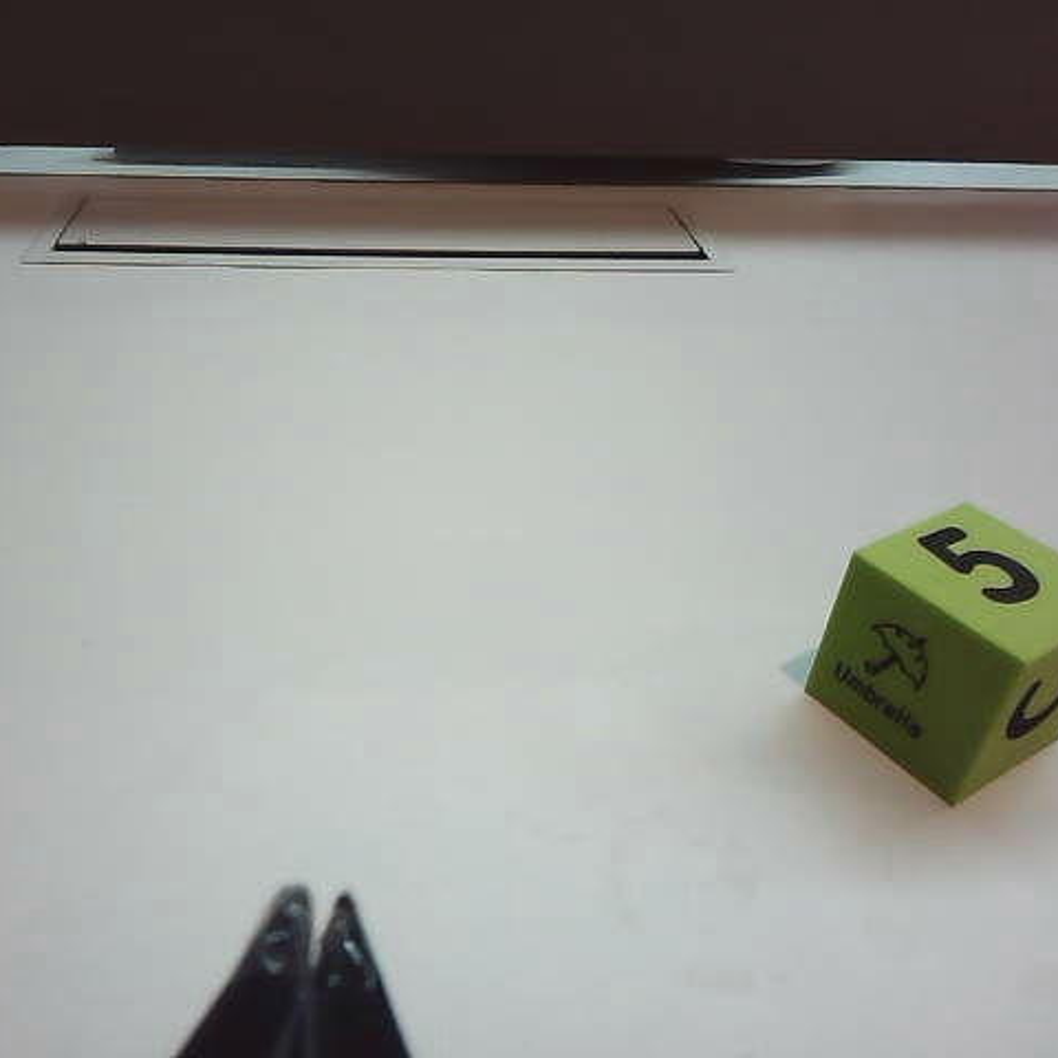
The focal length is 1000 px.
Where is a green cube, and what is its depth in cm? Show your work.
Position in the image: (959, 655)
Edge pixels: (894, 757), (1020, 533)
Apparent size = sqrt((1020 - 894)**2 + (757 - 533)**2) = 257 px
Actual size ~ 7.1 cm
Depth = focal length * actual size / apparent size = 1000 * 7.1 / 257 = 27.6 cm
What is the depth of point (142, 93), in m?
0.650
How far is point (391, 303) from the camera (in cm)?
52.9
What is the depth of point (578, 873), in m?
0.248
